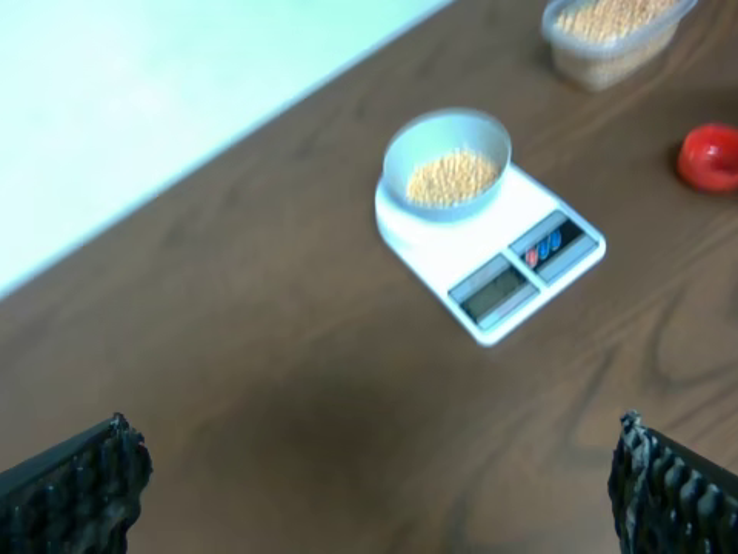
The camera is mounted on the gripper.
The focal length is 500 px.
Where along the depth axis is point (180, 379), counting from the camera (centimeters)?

Around 50.7 cm.

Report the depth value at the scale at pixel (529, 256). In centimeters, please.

Around 46.3 cm.

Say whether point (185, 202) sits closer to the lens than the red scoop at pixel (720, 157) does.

No.

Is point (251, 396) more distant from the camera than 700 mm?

No.

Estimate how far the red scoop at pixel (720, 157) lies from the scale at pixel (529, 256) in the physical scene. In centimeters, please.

Around 21.7 cm.

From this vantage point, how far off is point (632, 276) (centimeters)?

Around 44.8 cm.

